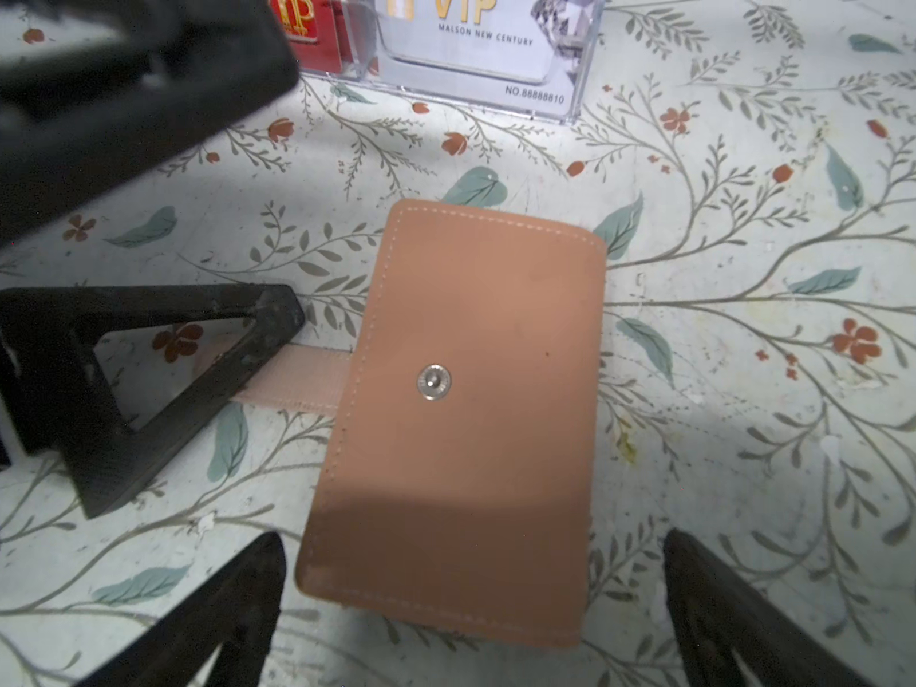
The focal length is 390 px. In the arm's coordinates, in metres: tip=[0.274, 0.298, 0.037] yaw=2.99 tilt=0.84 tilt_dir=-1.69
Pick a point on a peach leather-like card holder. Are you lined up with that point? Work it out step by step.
Peach leather-like card holder: pixel (445, 537)
Spot straight below the gripper: (471, 555)
Offset right in the picture ≈ -0.007 m
Offset up in the picture ≈ 0.004 m
Picture right, in the arm's axes = (cos(yaw), sin(yaw)) = (cos(2.99), sin(2.99)) = (-0.989, 0.151)
Picture up, in the arm's axes = (-sin(yaw), cos(yaw)) = (-0.151, -0.989)
Move = offset right × picture right + offset up × picture up = -0.007 × (-0.989, 0.151) + 0.004 × (-0.151, -0.989) = (0.006, -0.005) m
New position = tip + move = (0.274, 0.298) + (0.006, -0.005) = (0.280, 0.293) m
Length of the move = √(0.006² + (-0.005)²) = 0.008 m
Lined up (within 0.02 m)? 0.008 < 0.02, so yes
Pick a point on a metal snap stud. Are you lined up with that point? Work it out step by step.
Metal snap stud: pixel (433, 382)
Spot straight below the gripper: (471, 555)
Offset right in the picture ≈ -0.010 m
Offset up in the picture ≈ 0.039 m
Picture right, in the arm's axes = (cos(yaw), sin(yaw)) = (cos(2.99), sin(2.99)) = (-0.989, 0.151)
Picture up, in the arm's axes = (-sin(yaw), cos(yaw)) = (-0.151, -0.989)
Move = offset right × picture right + offset up × picture up = -0.010 × (-0.989, 0.151) + 0.039 × (-0.151, -0.989) = (0.004, -0.040) m
New position = tip + move = (0.274, 0.298) + (0.004, -0.040) = (0.278, 0.258) m
Length of the move = √(0.004² + (-0.040)²) = 0.040 m
Lined up (within 0.02 m)? 0.040 ≥ 0.02, so no
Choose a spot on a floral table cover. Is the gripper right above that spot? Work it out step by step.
Floral table cover: pixel (800, 158)
Spot straight below the gripper: (471, 555)
Offset right in the picture ≈ 0.137 m
Offset up in the picture ≈ 0.135 m
Picture right, in the arm's axes = (cos(yaw), sin(yaw)) = (cos(2.99), sin(2.99)) = (-0.989, 0.151)
Picture up, in the arm's axes = (-sin(yaw), cos(yaw)) = (-0.151, -0.989)
Move = offset right × picture right + offset up × picture up = 0.137 × (-0.989, 0.151) + 0.135 × (-0.151, -0.989) = (-0.156, -0.113) m
New position = tip + move = (0.274, 0.298) + (-0.156, -0.113) = (0.118, 0.185) m
Length of the move = √((-0.156)² + (-0.113)²) = 0.193 m
Lined up (within 0.02 m)? 0.193 ≥ 0.02, so no
